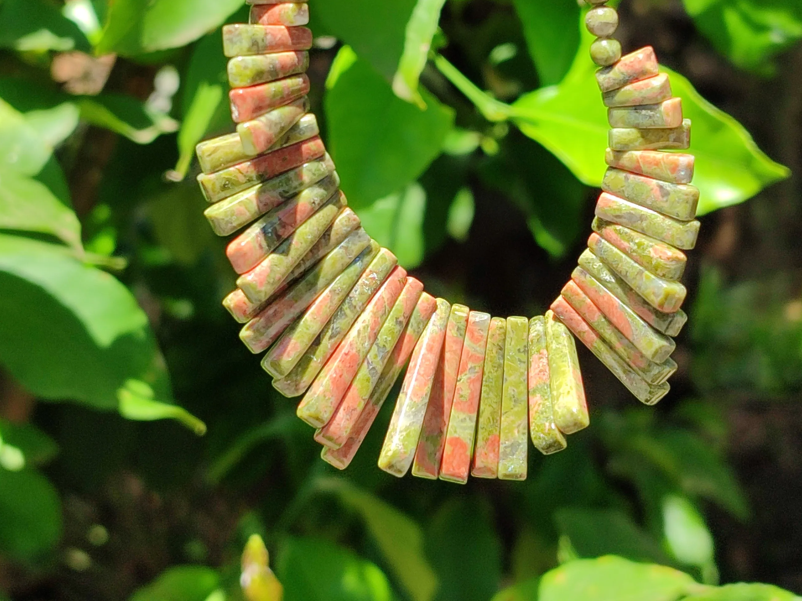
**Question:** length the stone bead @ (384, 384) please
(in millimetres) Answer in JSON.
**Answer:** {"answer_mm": 39}

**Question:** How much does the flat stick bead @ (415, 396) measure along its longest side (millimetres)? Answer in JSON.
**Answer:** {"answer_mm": 36}

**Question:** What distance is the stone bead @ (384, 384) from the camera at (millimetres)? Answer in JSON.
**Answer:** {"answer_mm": 329}

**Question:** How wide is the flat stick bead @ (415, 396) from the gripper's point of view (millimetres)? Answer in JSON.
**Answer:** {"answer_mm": 6}

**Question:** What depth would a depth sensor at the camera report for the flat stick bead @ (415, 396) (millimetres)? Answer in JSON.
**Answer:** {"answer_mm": 325}

